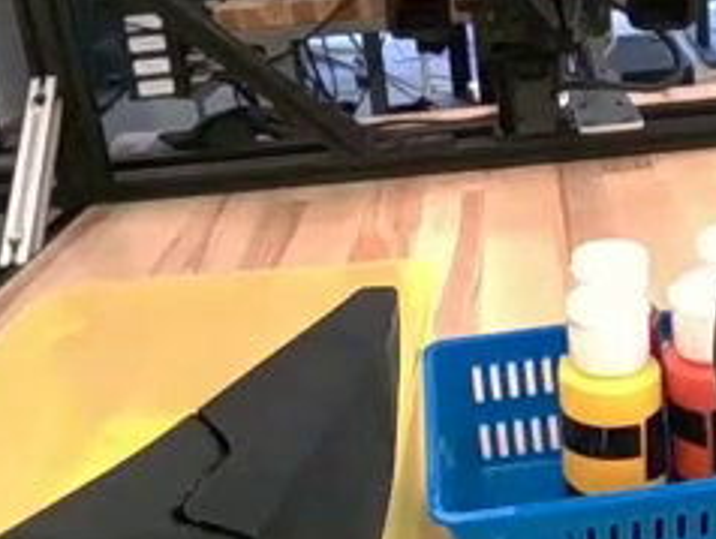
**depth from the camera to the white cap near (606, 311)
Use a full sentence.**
From the lens, the white cap near (606, 311) is about 12.2 inches away.

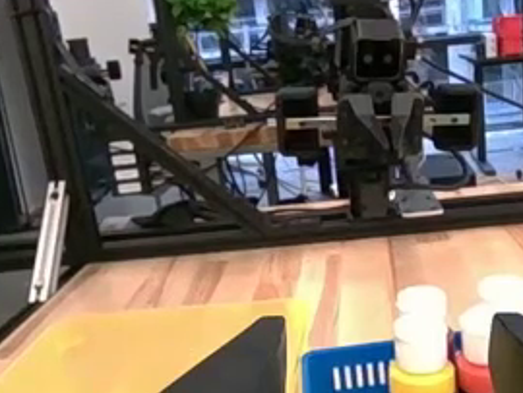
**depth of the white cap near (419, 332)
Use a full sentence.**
From the lens, the white cap near (419, 332) is about 12.3 inches away.

